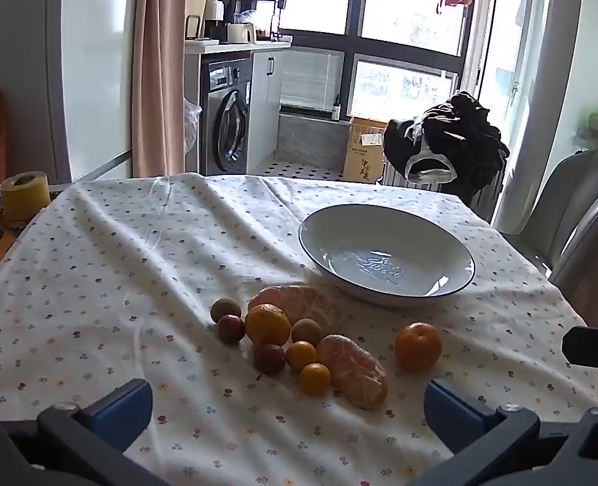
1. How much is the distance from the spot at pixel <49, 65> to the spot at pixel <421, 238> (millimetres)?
roughly 993 mm
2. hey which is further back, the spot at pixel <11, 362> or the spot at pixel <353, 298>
The spot at pixel <353, 298> is the farther one.
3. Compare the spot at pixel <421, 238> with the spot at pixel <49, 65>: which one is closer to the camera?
The spot at pixel <421, 238> is closer.
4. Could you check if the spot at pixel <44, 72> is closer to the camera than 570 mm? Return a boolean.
false
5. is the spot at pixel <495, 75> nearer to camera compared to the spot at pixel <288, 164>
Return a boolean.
true
